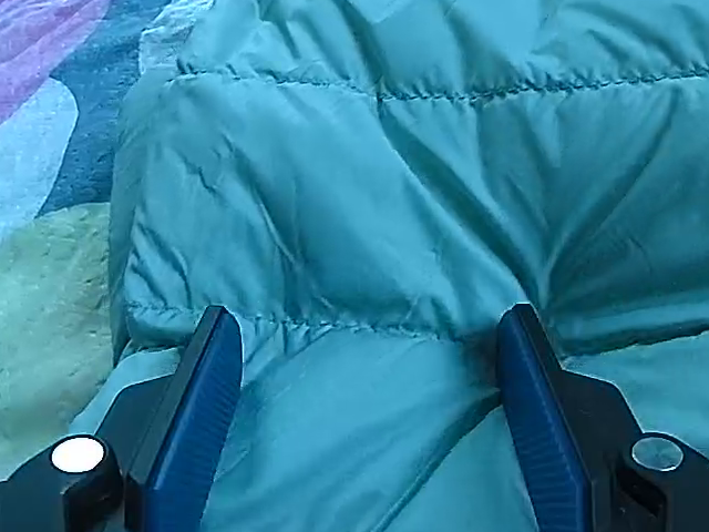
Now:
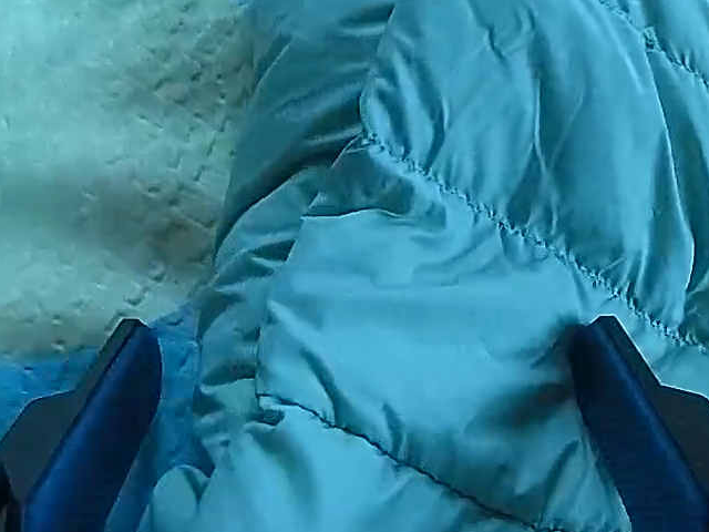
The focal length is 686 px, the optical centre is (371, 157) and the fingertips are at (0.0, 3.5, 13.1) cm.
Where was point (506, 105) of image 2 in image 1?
[233, 228]
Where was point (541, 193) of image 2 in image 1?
[302, 285]
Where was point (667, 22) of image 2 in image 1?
[390, 63]
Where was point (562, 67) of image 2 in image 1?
[266, 171]
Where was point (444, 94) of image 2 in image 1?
[175, 247]
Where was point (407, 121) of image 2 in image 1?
[155, 280]
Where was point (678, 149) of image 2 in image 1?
[431, 181]
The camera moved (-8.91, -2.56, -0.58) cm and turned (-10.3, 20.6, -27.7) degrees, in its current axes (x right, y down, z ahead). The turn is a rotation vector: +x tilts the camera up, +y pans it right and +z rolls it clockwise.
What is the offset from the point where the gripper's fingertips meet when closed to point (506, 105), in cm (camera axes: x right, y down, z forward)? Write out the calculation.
Match in image 1: (233, 228)
Lens distortion: small
Corrected for the turn = (233, 228) rotated by (10.3, -20.6, 27.7) degrees = (-39, -41)
Disparity in x = -39 - 506 = -545 px
Pixels from centre = -39 - 371 = -410 px
Depth = (focal length × move right - pixels from centre × move ahead) / disparity = (686 × (-8.91) - (-410) × (-0.58)) / (-545) = (-6112.26 - 237.8) / (-545) = -6350.06 / (-545) = 11.7 cm
Right of the camera = (x - centre x) × depth / focal length = (506 - 371) × 11.7 / 686 = 2.3 cm
Down from the camera = (y - centre y) × depth / focal length = (105 - 157) × 11.7 / 686 = -0.9 cm
From the fingertips = (right, down, depth) - fingertips = (2.3, -0.9, 11.7) - (0.0, 3.5, 13.1) = (2.3, -4.4, -1.4) cm
Between the fingers? no
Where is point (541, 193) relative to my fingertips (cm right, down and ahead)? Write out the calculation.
Match in image 1: (302, 285)
Lens distortion: small
Corrected for the turn = (302, 285) rotated by (10.3, -20.6, 27.7) degrees = (15, 56)
Disparity in x = 15 - 541 = -526 px
Pixels from centre = 15 - 371 = -356 px
Depth = (focal length × move right - pixels from centre × move ahead) / disparity = (686 × (-8.91) - (-356) × (-0.58)) / (-526) = (-6112.26 - 206.48) / (-526) = -6318.74 / (-526) = 12.0 cm
Right of the camera = (x - centre x) × depth / focal length = (541 - 371) × 12.0 / 686 = 3.0 cm
Down from the camera = (y - centre y) × depth / focal length = (193 - 157) × 12.0 / 686 = 0.6 cm
From the fingertips = (right, down, depth) - fingertips = (3.0, 0.6, 12.0) - (0.0, 3.5, 13.1) = (3.0, -2.9, -1.1) cm
Between the fingers? no
